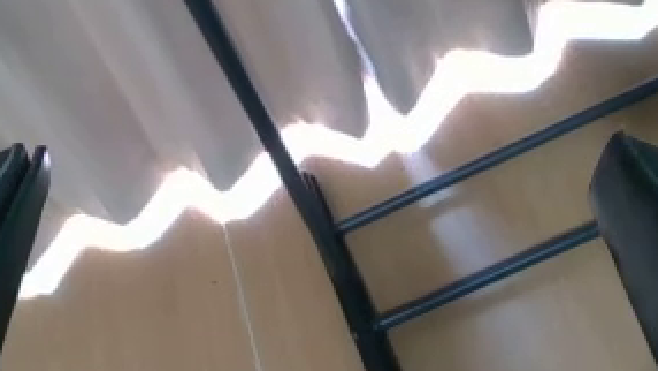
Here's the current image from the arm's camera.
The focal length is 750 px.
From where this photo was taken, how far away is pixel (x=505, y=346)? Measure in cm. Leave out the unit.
87.2
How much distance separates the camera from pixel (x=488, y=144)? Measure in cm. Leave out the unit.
104.8
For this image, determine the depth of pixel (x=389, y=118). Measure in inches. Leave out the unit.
43.5
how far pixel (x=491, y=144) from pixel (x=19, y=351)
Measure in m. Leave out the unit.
0.755
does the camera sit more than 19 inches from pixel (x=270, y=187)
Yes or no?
Yes.
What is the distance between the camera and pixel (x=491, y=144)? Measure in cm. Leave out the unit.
104.6
